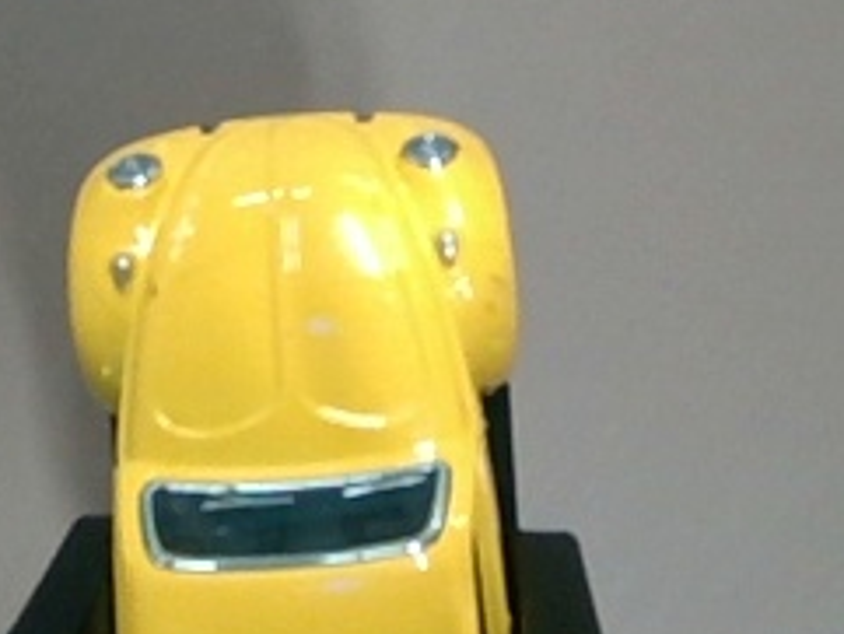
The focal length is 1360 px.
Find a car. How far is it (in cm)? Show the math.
Position in the image: (295, 509)
Opposite edges: (116, 541), (501, 533)
Size in the image = sqrt((501 - 116)^2 + (541 - 533)^2) = 385 px
Actual size: about 3.8 cm
Distance from the camera = focal length * actual size / size in the image = 1360 * 3.8 / 385 = 13.4 cm
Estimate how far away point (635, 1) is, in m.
0.25
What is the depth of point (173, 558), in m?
0.13
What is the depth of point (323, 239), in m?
0.13
